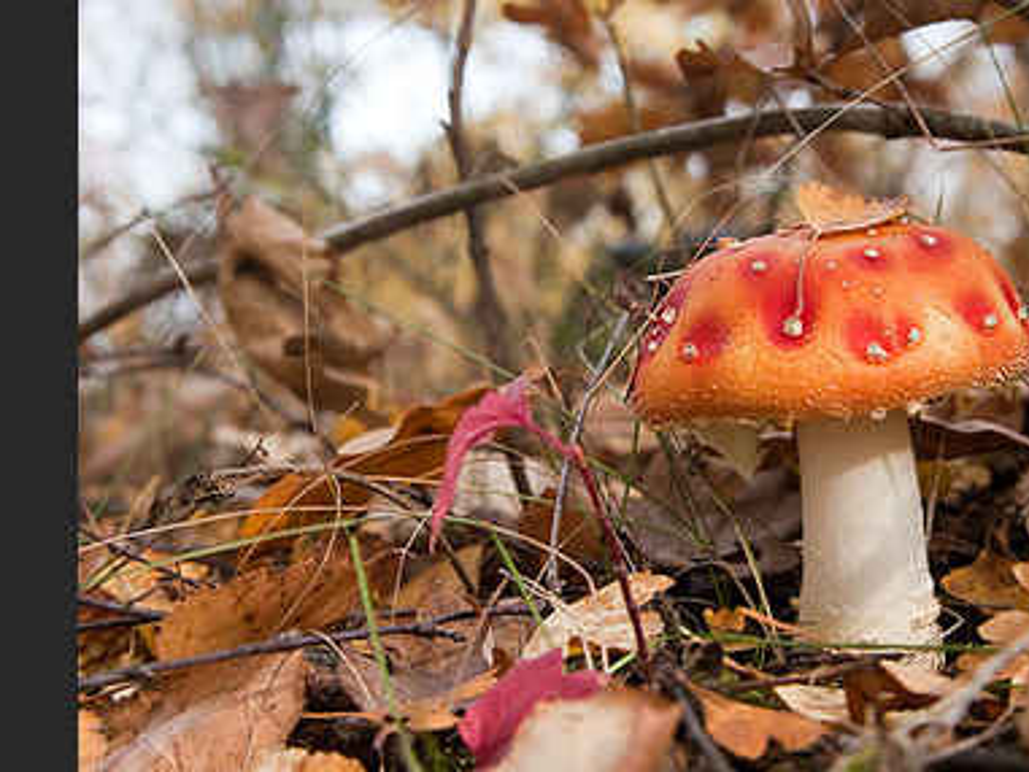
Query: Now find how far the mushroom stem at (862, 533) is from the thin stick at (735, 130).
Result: About 17.2 centimeters
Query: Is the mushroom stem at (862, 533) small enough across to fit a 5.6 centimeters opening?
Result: Yes
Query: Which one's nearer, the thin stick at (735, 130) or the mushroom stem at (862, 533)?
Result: The mushroom stem
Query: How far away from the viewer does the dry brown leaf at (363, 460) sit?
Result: About 47.6 centimeters
